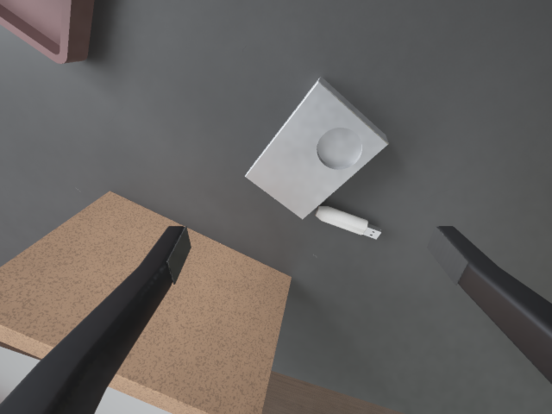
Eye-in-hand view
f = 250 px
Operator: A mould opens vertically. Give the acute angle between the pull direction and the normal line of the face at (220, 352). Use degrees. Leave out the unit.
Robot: 90
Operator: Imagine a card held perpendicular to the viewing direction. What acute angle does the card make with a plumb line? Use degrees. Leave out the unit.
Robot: 53
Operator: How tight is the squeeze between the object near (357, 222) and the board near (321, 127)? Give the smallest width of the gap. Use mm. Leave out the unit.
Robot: 5
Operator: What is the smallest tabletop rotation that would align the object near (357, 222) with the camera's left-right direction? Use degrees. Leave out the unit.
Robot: 15
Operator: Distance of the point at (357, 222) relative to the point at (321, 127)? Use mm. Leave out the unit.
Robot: 83
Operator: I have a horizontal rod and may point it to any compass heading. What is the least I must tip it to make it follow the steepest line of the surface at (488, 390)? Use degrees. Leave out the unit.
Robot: 0
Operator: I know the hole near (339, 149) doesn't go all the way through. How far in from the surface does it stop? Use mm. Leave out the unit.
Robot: 4
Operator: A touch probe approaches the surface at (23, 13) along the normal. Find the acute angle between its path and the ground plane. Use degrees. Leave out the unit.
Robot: 89
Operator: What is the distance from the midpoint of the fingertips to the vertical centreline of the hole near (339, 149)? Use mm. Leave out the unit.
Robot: 17
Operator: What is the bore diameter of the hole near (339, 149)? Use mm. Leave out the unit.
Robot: 28
